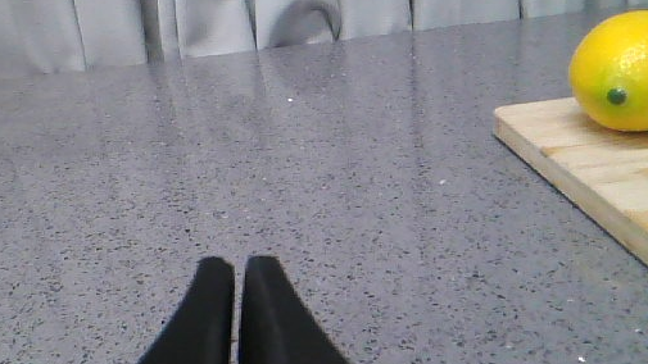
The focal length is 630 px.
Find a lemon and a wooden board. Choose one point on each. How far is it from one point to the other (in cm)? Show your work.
Lemon: pixel (611, 60), depth: about 32.5 cm
Wooden board: pixel (596, 165), depth: about 31.9 cm
Gap across the image: about 5.4 cm
Depth gap = 32.5 - 31.9 = 0.6 cm
Total distance = sqrt(gap across the image^2 + depth gap^2) = sqrt(5.4^2 + 0.6^2) = 5.4 cm
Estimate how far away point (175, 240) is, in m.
0.334
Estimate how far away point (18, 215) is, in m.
0.388
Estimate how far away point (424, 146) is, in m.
0.412
